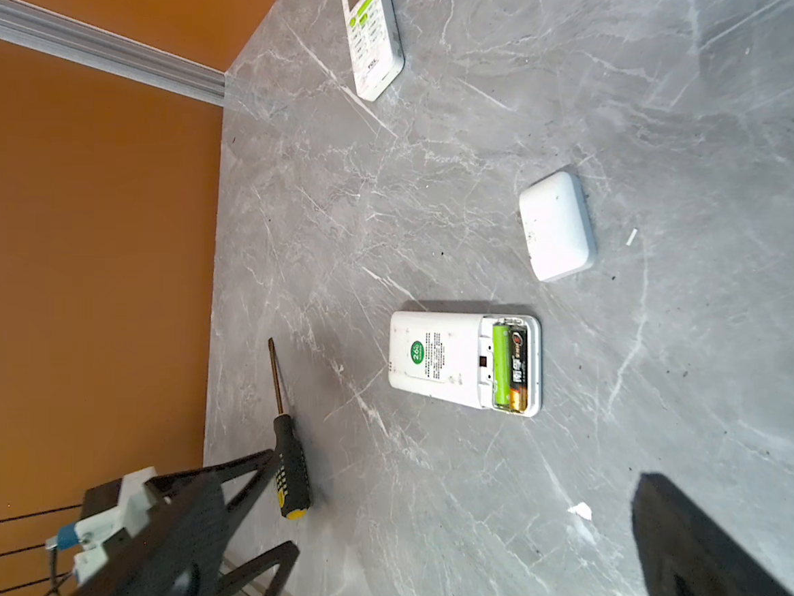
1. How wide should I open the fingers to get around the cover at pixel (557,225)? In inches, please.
Approximately 1.5 inches.
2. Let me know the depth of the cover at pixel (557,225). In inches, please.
Approximately 10.1 inches.
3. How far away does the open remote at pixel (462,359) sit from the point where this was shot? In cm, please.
Approximately 29.1 centimetres.
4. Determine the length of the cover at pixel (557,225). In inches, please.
Approximately 2.1 inches.
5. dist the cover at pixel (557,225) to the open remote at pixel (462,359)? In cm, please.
Approximately 10.0 centimetres.
